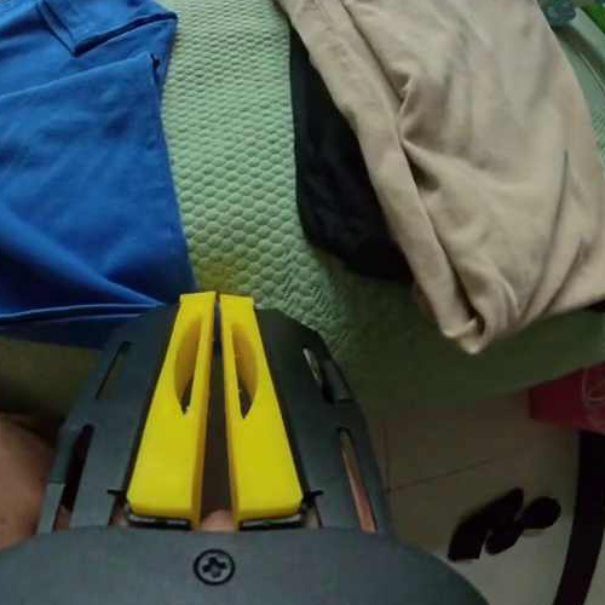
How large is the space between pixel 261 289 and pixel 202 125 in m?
0.108

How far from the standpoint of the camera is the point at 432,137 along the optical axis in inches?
5.68

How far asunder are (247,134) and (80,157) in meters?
0.102

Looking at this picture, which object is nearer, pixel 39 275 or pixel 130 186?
pixel 39 275

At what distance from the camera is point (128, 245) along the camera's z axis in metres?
0.154

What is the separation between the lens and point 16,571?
0.099 feet

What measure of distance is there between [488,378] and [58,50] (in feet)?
1.347

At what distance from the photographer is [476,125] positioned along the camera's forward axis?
0.158 metres

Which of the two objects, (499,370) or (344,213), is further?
(499,370)

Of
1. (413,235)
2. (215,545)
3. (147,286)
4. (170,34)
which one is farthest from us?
(170,34)

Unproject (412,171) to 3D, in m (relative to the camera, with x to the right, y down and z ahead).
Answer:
(0.049, -0.055, 0.138)

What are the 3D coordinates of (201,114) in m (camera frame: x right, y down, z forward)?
(-0.058, -0.118, 0.184)

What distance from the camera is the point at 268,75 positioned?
0.651 feet

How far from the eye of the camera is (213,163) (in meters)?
0.175

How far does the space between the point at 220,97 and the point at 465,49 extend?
16.3 centimetres

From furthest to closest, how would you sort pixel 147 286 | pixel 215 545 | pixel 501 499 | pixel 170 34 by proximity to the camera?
pixel 501 499 > pixel 170 34 > pixel 147 286 > pixel 215 545

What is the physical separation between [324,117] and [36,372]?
0.212 m

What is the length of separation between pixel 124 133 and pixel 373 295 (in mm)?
174

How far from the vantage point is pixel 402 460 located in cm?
66.2

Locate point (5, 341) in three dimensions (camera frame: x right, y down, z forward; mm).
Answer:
(-159, 21, 134)

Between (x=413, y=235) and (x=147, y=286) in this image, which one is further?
(x=147, y=286)

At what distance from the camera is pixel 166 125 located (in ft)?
0.586

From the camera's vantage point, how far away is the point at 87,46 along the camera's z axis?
174mm
